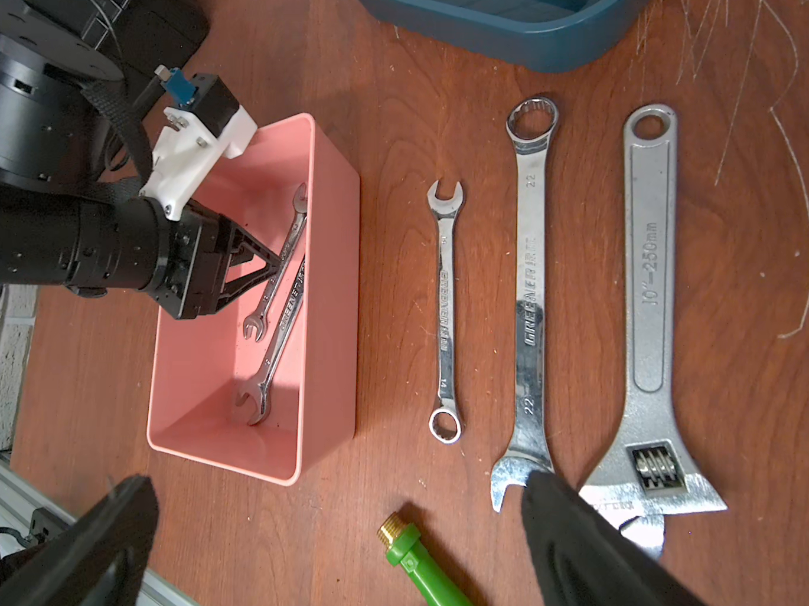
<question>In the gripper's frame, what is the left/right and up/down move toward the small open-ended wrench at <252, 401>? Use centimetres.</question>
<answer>The alignment correction needed for the small open-ended wrench at <252, 401> in gripper coordinates is 9.1 cm left and 17.9 cm down.</answer>
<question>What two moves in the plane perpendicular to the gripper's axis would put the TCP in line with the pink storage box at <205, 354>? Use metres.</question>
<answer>The alignment correction needed for the pink storage box at <205, 354> in gripper coordinates is 0.134 m left and 0.139 m down.</answer>
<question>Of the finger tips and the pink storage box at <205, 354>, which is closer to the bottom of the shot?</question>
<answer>The finger tips are nearer the bottom of the shot than the pink storage box at <205, 354>.</answer>
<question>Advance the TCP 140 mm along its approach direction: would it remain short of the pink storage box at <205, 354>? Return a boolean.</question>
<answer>true</answer>
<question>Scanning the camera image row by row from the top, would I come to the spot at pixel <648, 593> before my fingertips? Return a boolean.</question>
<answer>False.</answer>
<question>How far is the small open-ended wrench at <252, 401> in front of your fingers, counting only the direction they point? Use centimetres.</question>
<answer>Counting only the direction the gripper points, the small open-ended wrench at <252, 401> is ahead of the jaw tips by 22.3 cm.</answer>
